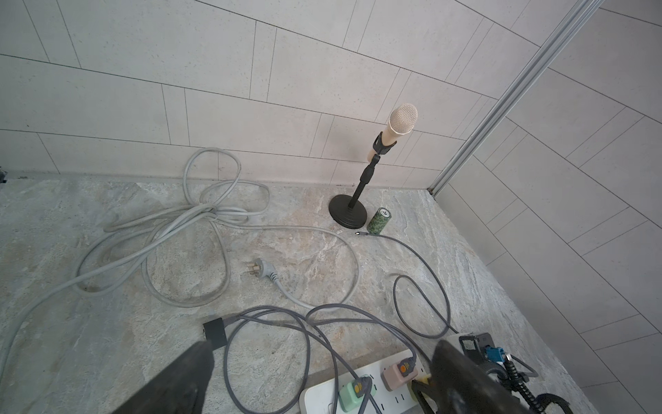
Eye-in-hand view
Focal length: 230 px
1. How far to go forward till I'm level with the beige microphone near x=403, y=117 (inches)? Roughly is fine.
15 inches
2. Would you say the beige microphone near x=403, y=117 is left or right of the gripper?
Right
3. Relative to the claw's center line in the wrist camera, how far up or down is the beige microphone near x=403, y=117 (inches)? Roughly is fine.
2 inches up
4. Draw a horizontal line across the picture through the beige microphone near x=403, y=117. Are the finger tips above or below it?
Below
